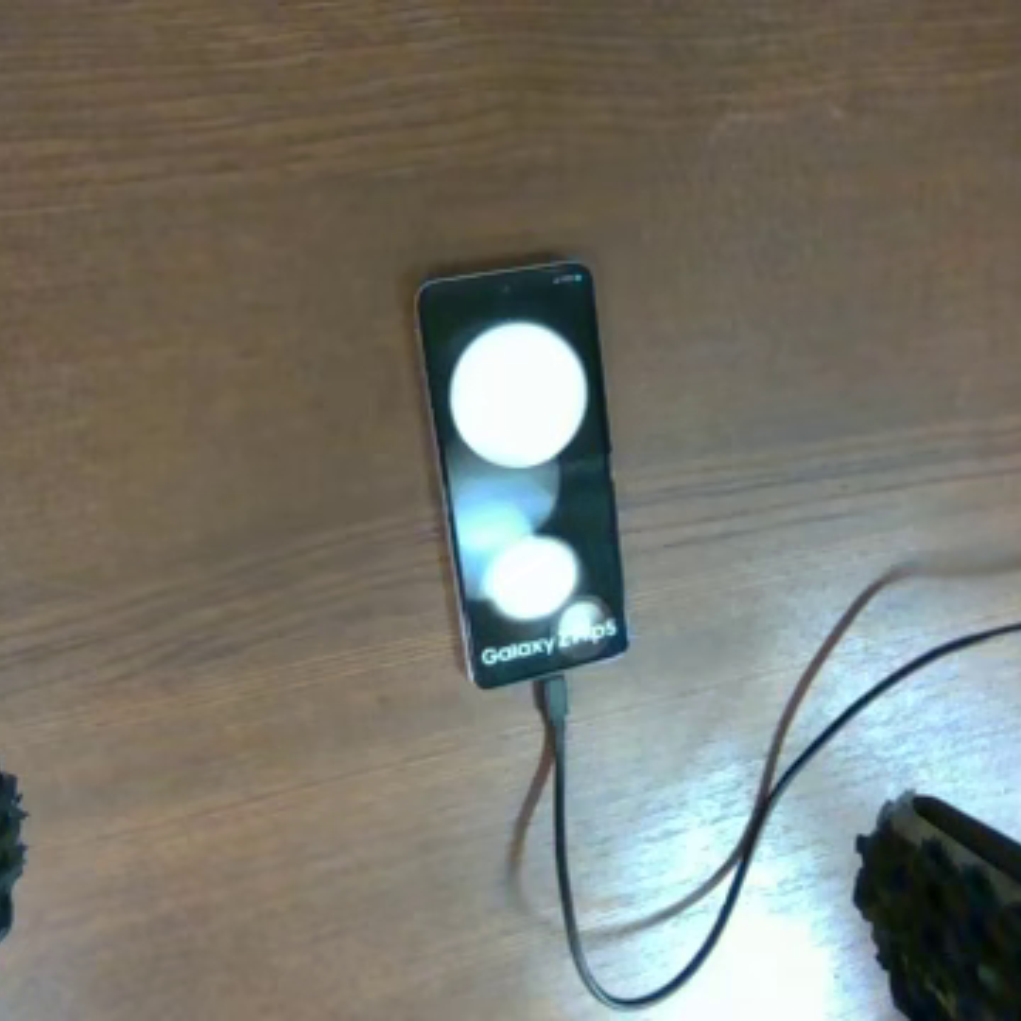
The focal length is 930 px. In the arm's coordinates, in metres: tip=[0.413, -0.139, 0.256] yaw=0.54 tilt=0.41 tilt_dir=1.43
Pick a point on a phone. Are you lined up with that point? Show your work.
Phone: pixel (506, 321)
Where the gripper would land: (274, 504)
Error right in the picture ≈ 0.088 m
Error up in the picture ≈ 0.069 m
Picture right, in the arm's axes = (cos(yaw), sin(yaw)) = (cos(0.54), sin(0.54)) = (0.858, 0.514)
Picture up, in the arm's axes = (-sin(yaw), cos(yaw)) = (-0.514, 0.858)
Move = error right × picture right + error up × picture up = 0.088 × (0.858, 0.514) + 0.069 × (-0.514, 0.858) = (0.040, 0.104) m
Goal = tip + move = (0.413, -0.139) + (0.040, 0.104) = (0.453, -0.035) m
Length of the move = √(0.040² + 0.104²) = 0.111 m
Lined up (within 0.02 m)? 0.111 ≥ 0.02, so no
